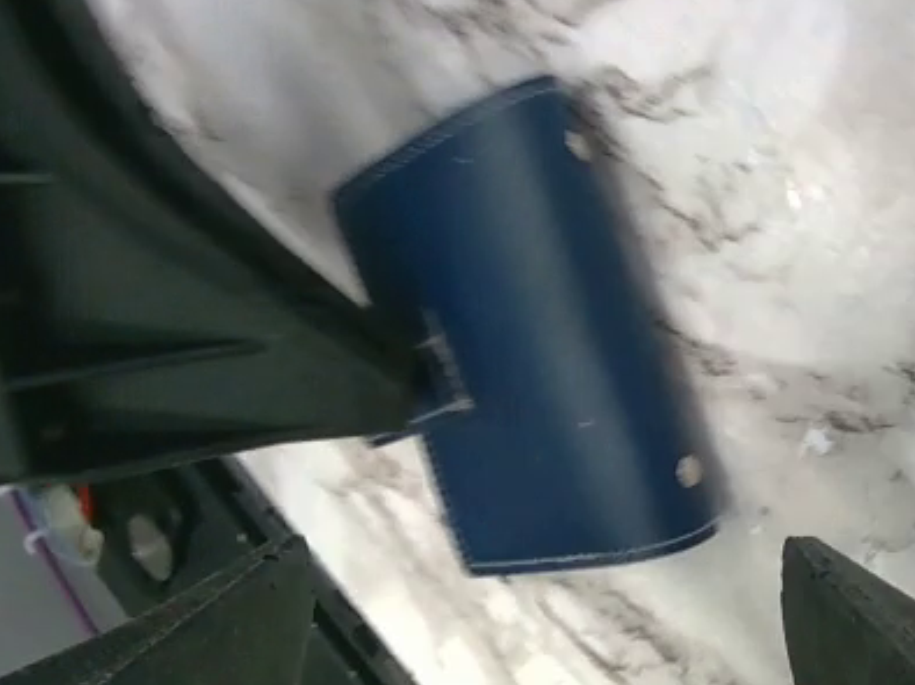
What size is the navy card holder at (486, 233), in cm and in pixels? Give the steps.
Physical span ≈ 10.2 cm
Edge pixels: (445, 121), (608, 563)
Apparent span = √((608 − 445)² + (563 − 121)²) = 471 px
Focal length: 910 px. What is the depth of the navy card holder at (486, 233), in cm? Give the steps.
Distance from the camera = focal length × physical span ÷ apparent span = 910 × 10.2 ÷ 471 = 19.7 cm
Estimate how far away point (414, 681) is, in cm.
32.3
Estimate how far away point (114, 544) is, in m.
0.411
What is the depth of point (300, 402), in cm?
20.1
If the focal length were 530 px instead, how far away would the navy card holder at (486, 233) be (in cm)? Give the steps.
Distance from the camera = focal length × physical span ÷ apparent span = 530 × 10.2 ÷ 471 = 11.5 cm
